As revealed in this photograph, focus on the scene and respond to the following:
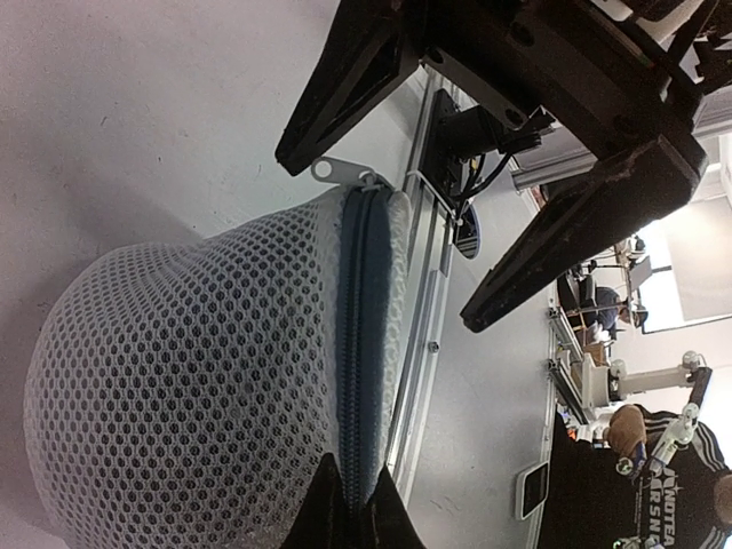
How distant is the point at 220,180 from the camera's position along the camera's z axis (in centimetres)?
24.6

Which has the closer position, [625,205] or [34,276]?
[625,205]

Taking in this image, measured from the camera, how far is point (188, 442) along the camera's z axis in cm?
9.3

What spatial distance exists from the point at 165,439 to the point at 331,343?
0.061 meters

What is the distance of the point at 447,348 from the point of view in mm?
410

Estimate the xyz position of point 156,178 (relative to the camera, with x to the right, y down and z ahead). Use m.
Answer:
(-0.121, -0.054, 0.210)

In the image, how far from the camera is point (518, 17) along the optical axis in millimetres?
89

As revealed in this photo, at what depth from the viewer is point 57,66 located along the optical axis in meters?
0.163

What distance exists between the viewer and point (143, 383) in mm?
95

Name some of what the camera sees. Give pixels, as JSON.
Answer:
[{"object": "mesh", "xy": [183, 390]}]

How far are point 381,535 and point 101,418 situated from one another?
0.086 meters

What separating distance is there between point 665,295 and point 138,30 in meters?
5.141

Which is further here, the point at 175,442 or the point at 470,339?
the point at 470,339

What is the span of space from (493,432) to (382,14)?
50.3 centimetres

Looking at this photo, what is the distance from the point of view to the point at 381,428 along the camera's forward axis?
0.244ft

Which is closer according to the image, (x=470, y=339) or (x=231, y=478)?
(x=231, y=478)

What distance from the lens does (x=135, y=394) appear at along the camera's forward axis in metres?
0.094

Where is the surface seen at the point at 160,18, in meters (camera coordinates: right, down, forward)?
(-0.144, -0.183, 0.221)
